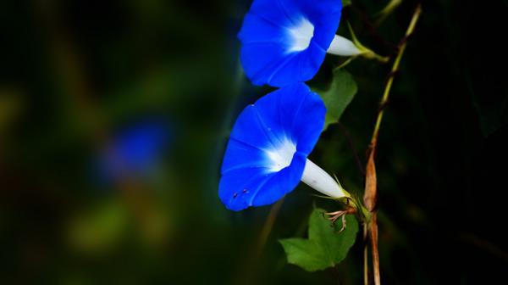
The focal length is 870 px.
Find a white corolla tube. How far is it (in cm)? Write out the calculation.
Pixel: (322, 181)
Edges: (304, 169), (350, 196)
Apparent span = √((350 - 304)² + (196 - 169)²) = 53 px
Real span ≈ 2.2 cm
Distance = focal length · real span / apparent span = 870 · 2.2 / 53 = 36.1 cm
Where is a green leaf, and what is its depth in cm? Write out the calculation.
Pixel: (322, 243)
Edges: (288, 259), (357, 225)
Apparent span = √((357 - 288)² + (259 - 225)²) = 77 px
Real span ≈ 3.2 cm
Distance = focal length · real span / apparent span = 870 · 3.2 / 77 = 36.2 cm
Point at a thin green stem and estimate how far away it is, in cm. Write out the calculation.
Pixel: (393, 72)
Edges: (371, 143), (418, 4)
Apparent span = √((418 - 371)² + (143 - 4)²) = 147 px
Real span ≈ 6.9 cm
Distance = focal length · real span / apparent span = 870 · 6.9 / 147 = 40.8 cm
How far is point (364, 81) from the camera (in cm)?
43.8
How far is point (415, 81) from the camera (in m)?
0.445
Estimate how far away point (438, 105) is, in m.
0.442
